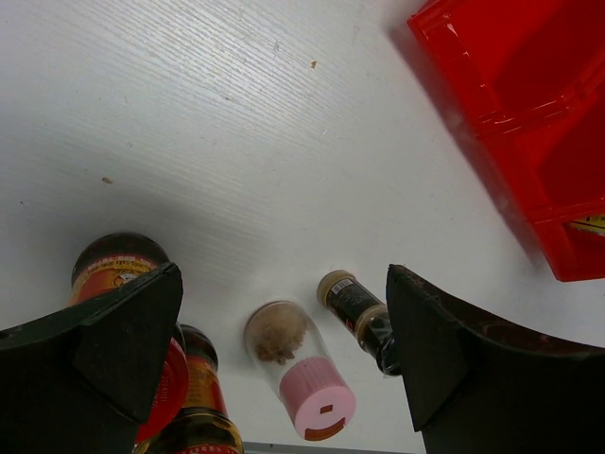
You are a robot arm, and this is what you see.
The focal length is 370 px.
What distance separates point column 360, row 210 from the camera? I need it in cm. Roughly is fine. 34 centimetres
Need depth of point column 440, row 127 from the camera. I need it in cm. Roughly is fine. 34 centimetres
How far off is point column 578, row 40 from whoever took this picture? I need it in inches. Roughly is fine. 12 inches
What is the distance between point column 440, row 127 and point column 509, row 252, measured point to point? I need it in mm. 191 millimetres
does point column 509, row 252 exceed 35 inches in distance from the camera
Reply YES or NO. NO
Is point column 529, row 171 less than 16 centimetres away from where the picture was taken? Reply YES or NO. NO
